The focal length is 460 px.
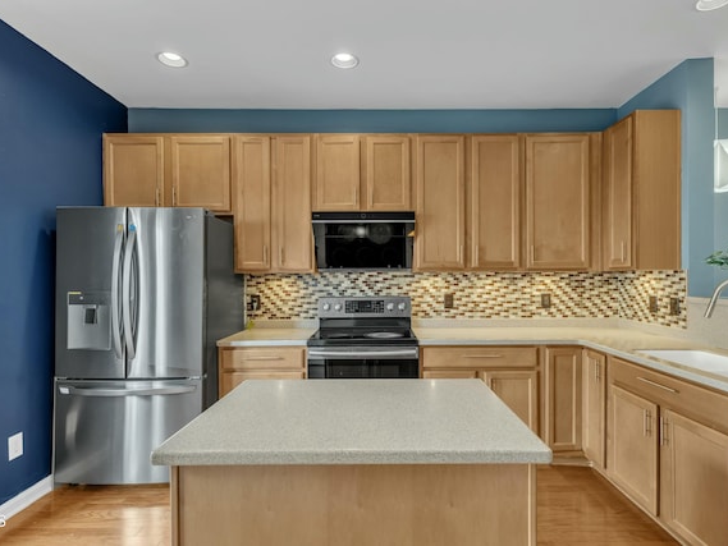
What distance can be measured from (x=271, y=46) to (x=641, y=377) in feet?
9.29

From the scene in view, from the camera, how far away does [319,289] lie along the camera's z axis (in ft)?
12.5

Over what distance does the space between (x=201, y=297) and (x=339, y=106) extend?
6.10 feet

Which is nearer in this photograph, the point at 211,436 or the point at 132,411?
the point at 211,436

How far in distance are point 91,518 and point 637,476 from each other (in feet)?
10.1

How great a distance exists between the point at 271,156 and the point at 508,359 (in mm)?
2307

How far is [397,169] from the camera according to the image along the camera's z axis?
3.51m

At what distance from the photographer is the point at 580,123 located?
3.72 metres

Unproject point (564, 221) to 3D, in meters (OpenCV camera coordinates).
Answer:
(1.54, -0.39, 3.48)

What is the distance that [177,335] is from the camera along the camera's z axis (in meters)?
2.96

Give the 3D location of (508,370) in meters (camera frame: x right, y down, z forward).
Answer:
(1.02, 0.69, 3.20)

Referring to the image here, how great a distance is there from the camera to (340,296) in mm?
3796

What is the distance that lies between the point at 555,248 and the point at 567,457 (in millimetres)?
1521

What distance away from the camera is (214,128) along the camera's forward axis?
3.77 meters

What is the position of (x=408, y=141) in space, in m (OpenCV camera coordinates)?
(0.35, -1.01, 3.51)

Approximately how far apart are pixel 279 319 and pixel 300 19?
2.24 meters

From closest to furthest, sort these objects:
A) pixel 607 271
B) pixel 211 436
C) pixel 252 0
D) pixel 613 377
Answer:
pixel 211 436 → pixel 252 0 → pixel 613 377 → pixel 607 271

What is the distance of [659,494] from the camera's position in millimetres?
2315

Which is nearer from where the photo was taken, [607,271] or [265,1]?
[265,1]

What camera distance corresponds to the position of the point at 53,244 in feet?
9.79

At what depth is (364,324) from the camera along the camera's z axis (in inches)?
145

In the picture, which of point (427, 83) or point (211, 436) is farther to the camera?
point (427, 83)

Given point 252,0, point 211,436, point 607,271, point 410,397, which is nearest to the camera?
point 211,436
